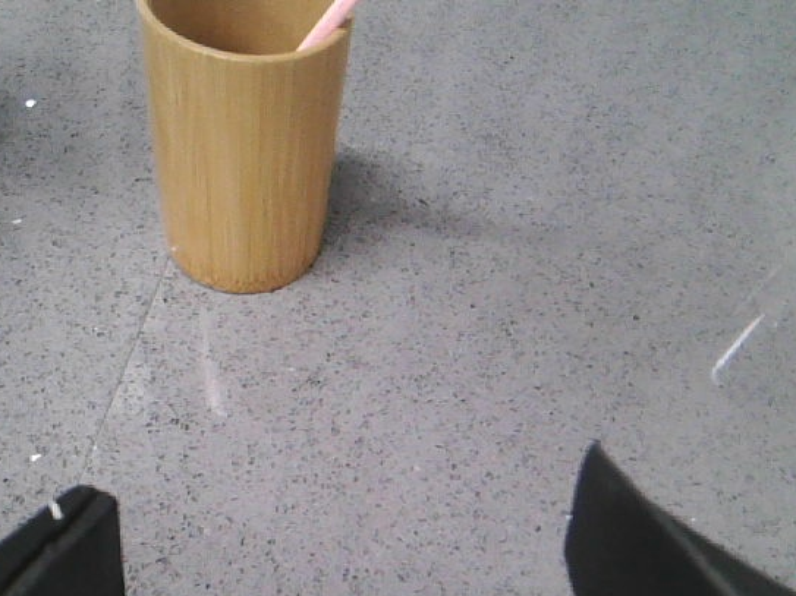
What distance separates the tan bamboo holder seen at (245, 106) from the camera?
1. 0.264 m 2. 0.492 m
1
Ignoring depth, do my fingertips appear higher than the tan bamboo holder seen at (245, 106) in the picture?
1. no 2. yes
1
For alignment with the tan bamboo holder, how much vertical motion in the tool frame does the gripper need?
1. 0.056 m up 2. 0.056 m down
1
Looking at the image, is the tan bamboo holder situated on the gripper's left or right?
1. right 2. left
2
